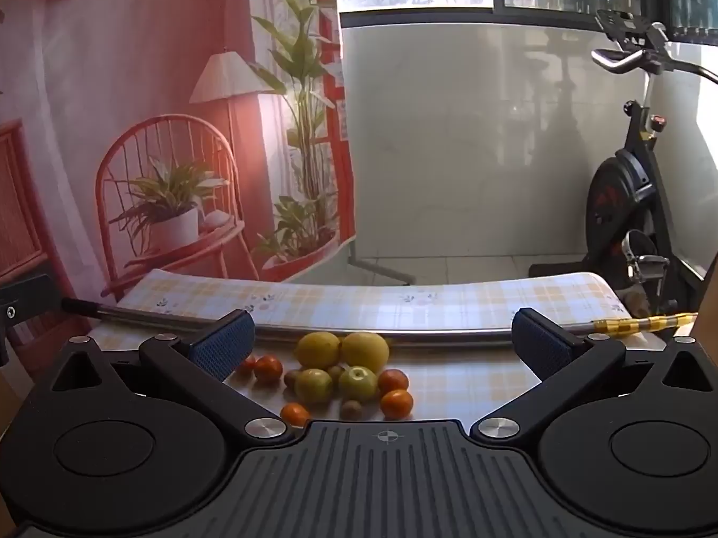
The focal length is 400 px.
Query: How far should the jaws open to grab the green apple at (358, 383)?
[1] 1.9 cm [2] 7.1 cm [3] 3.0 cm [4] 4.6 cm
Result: [4] 4.6 cm
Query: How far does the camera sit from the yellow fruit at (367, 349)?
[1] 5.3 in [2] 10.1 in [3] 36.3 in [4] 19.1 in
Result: [4] 19.1 in
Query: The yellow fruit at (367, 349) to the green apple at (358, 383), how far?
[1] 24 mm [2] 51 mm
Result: [2] 51 mm
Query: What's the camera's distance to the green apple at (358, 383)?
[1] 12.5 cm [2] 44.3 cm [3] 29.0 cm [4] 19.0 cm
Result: [2] 44.3 cm
